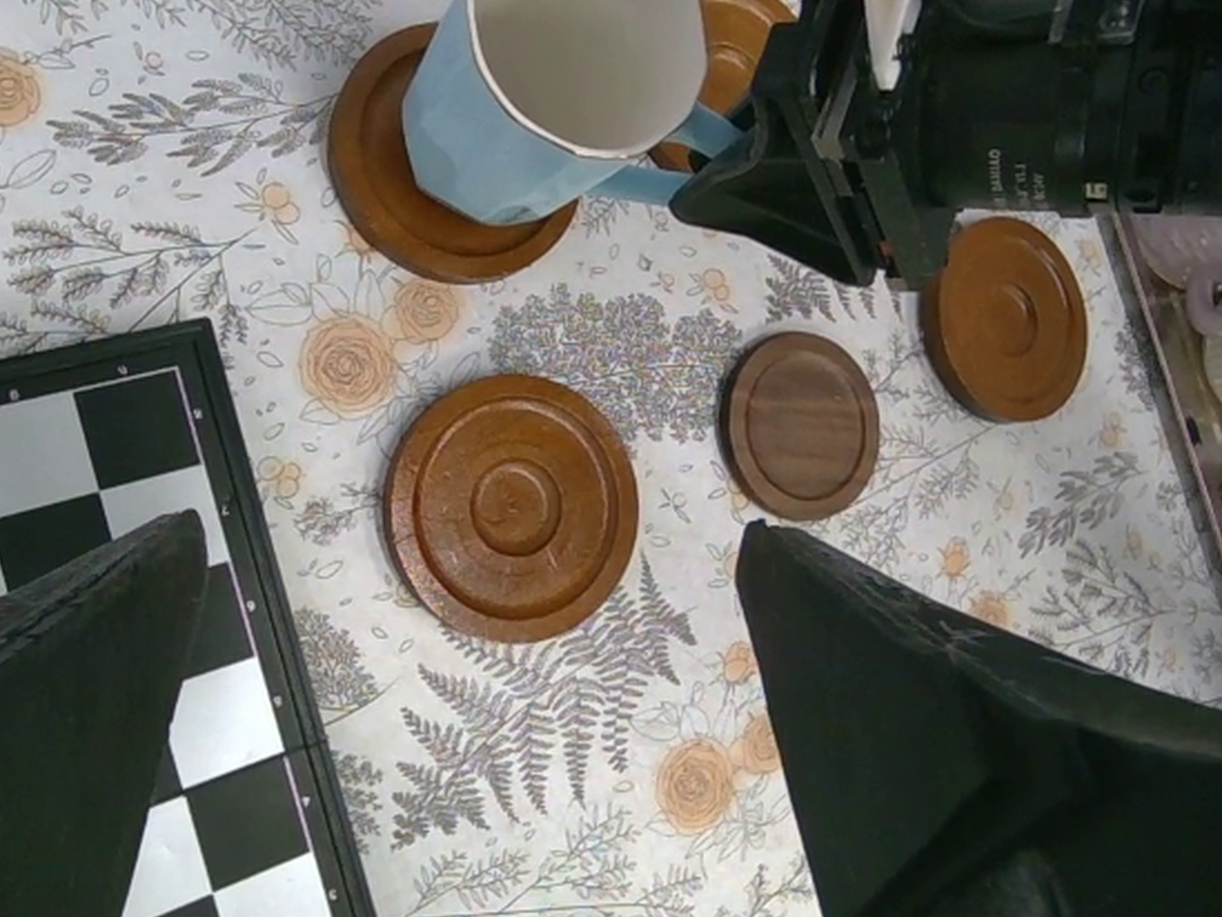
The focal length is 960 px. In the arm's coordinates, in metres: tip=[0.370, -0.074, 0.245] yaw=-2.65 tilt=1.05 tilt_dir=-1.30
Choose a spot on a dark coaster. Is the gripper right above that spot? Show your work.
Dark coaster: at (800, 430)
Going straight down, the gripper lands at: (274, 557)
Offset right in the image ~ 0.244 m
Offset up in the image ~ 0.060 m
Image right, in the arm's axes = (cos(yaw), sin(yaw)) = (cos(-2.65), sin(-2.65)) = (-0.882, -0.472)
Image up, in the arm's axes = (-sin(yaw), cos(yaw)) = (0.472, -0.882)
Move = offset right * image right + offset up * image up = 0.244 * (-0.882, -0.472) + 0.060 * (0.472, -0.882) = (-0.187, -0.168) m
Goal = tip + move = (0.370, -0.074) + (-0.187, -0.168) = (0.183, -0.242) m
Length of the move = sqrt((-0.187)**2 + (-0.168)**2) = 0.251 m
Lined up (within 0.02 m)? 0.251 >= 0.02, so no
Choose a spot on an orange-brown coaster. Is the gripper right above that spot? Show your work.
Orange-brown coaster: at (513, 497)
Going straight down, the gripper lands at: (274, 557)
Offset right in the image ~ 0.099 m
Offset up in the image ~ 0.025 m
Image right, in the arm's axes = (cos(yaw), sin(yaw)) = (cos(-2.65), sin(-2.65)) = (-0.882, -0.472)
Image up, in the arm's axes = (-sin(yaw), cos(yaw)) = (0.472, -0.882)
Move = offset right * image right + offset up * image up = 0.099 * (-0.882, -0.472) + 0.025 * (0.472, -0.882) = (-0.076, -0.069) m
Goal = tip + move = (0.370, -0.074) + (-0.076, -0.069) = (0.294, -0.143) m
Length of the move = sqrt((-0.076)**2 + (-0.069)**2) = 0.103 m
Lined up (within 0.02 m)? 0.103 >= 0.02, so no
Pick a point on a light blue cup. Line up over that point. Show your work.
Light blue cup: at (557, 79)
Going straight down, the gripper lands at: (274, 557)
Offset right in the image ~ 0.089 m
Offset up in the image ~ 0.174 m
Image right, in the arm's axes = (cos(yaw), sin(yaw)) = (cos(-2.65), sin(-2.65)) = (-0.882, -0.472)
Image up, in the arm's axes = (-sin(yaw), cos(yaw)) = (0.472, -0.882)
Move = offset right * image right + offset up * image up = 0.089 * (-0.882, -0.472) + 0.174 * (0.472, -0.882) = (0.004, -0.195) m
Goal = tip + move = (0.370, -0.074) + (0.004, -0.195) = (0.374, -0.269) m
Length of the move = sqrt(0.004**2 + (-0.195)**2) = 0.195 m
Lined up before moving (within 0.02 m)? 0.195 >= 0.02, so no
